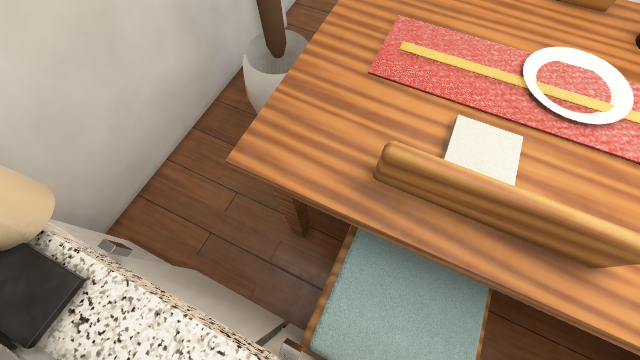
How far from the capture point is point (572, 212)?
411mm

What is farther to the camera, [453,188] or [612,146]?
[612,146]

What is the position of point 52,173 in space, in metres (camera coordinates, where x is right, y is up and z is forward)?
(-1.016, 0.025, 0.972)

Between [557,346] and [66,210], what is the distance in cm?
214.1

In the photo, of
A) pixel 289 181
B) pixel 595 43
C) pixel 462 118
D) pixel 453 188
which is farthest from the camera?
pixel 595 43

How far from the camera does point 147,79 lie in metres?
1.170

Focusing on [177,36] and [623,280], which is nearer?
[623,280]

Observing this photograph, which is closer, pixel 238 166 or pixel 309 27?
pixel 238 166

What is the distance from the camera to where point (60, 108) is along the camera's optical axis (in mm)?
915

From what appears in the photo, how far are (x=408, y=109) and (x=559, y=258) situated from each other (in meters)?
0.436

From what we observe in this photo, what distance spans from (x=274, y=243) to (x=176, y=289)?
61.6cm

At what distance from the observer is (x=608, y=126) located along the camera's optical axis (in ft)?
2.008

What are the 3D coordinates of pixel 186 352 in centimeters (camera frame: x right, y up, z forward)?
(-15.3, -19.8, 29.4)

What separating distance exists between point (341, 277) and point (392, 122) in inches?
18.06

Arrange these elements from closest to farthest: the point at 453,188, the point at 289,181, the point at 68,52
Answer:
the point at 453,188 < the point at 289,181 < the point at 68,52

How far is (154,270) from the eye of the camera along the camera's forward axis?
0.745 meters

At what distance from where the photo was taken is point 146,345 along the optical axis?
0.297m

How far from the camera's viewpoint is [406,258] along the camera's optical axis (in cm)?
77.0

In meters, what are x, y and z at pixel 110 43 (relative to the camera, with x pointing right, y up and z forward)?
(-0.800, 0.521, 0.978)

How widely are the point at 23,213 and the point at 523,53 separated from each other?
1.090 meters

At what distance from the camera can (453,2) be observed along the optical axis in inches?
32.31

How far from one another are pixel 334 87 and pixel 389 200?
336 millimetres

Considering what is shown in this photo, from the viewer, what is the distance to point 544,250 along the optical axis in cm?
50.3
